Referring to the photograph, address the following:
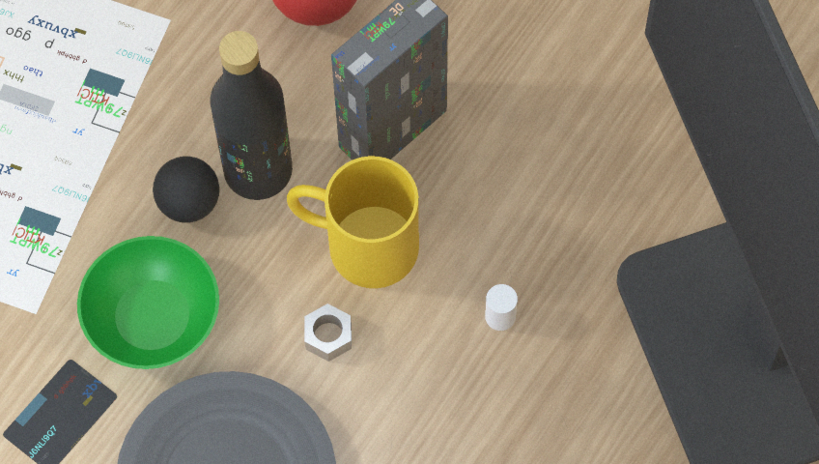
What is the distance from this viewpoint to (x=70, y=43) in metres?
2.168

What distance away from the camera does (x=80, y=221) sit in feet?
6.900

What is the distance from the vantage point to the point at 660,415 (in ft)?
6.668

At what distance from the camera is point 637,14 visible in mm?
2175

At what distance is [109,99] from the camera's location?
7.044 feet

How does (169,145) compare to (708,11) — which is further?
(169,145)

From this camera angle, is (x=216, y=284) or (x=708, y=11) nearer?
(x=708, y=11)

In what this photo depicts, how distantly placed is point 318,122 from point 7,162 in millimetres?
272

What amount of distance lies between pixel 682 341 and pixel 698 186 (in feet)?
0.485

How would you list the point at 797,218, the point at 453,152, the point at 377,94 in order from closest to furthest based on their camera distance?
the point at 797,218
the point at 377,94
the point at 453,152

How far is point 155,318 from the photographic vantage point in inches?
81.28

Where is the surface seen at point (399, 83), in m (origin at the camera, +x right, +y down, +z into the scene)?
(-0.008, -0.121, 2.003)

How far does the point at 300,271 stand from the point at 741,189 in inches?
15.80

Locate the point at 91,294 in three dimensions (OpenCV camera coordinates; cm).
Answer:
(-26.7, 5.2, 205.3)

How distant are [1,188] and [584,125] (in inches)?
20.03

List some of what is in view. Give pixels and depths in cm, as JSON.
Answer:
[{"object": "ball", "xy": [185, 189], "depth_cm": 205.5}, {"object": "box", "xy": [391, 79], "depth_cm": 198.3}]

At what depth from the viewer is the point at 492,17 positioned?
7.135 feet

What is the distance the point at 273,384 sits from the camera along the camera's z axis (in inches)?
79.84
